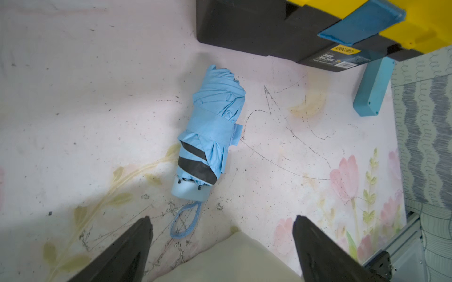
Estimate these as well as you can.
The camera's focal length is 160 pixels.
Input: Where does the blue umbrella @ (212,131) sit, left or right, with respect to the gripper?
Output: Left.
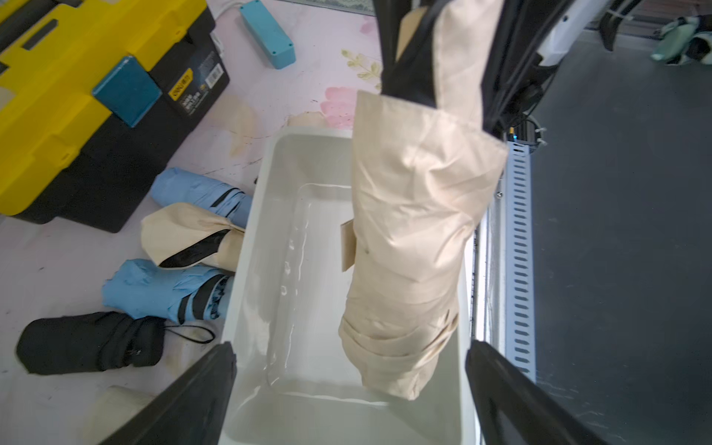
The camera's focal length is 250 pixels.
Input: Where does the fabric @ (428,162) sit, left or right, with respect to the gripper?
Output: Right.
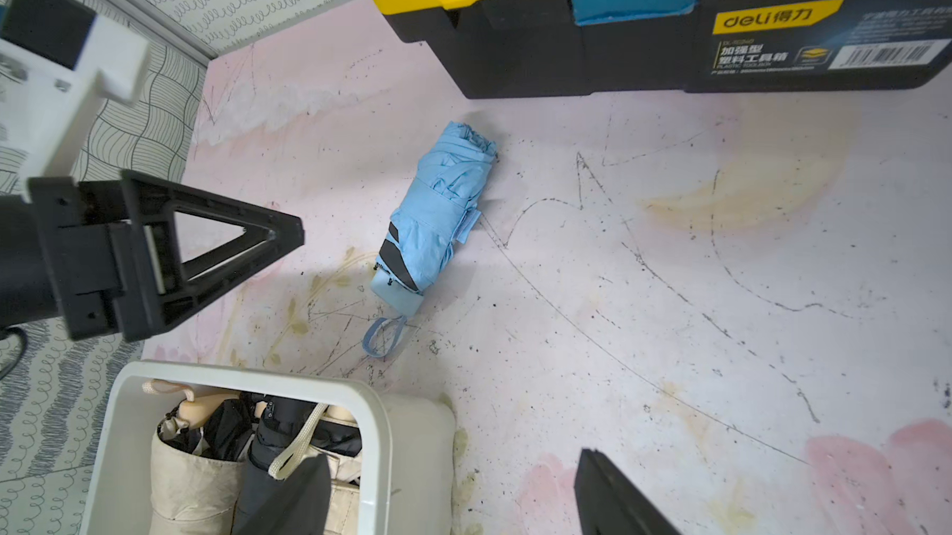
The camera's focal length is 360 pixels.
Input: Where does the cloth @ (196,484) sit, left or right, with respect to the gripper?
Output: Left.
